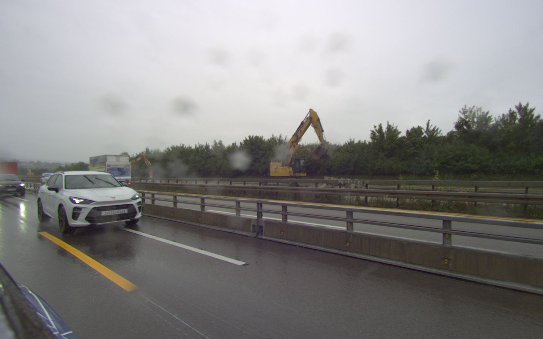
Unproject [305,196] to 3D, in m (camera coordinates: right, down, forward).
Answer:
(2.05, 1.47, 15.21)

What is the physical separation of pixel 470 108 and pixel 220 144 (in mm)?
44455

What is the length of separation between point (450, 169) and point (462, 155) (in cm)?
201

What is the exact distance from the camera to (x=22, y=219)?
952cm

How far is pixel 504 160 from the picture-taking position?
29.4 metres

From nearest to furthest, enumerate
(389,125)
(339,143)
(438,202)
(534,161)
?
(438,202), (534,161), (389,125), (339,143)

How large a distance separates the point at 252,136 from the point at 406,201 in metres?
42.5

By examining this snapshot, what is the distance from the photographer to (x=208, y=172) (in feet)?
194

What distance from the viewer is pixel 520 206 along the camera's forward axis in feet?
30.5

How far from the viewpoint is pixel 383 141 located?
125 ft

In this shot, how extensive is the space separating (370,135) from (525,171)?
16706 mm

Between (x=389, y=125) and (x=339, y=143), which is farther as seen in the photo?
(x=339, y=143)

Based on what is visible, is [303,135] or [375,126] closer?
[303,135]

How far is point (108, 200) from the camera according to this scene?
7894 millimetres

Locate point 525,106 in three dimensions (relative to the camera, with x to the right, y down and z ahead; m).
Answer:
(26.63, -6.20, 29.06)

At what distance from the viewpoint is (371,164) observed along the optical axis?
37.8 meters

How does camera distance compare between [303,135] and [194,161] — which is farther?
[194,161]

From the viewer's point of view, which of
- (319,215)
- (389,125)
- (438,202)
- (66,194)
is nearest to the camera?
(66,194)

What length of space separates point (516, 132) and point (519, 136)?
523 mm

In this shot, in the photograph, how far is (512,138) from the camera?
29.1 m

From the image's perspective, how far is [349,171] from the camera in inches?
1569

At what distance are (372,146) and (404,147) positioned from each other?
4309 mm

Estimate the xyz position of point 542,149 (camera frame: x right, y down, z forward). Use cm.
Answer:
(2675, -182, 2745)
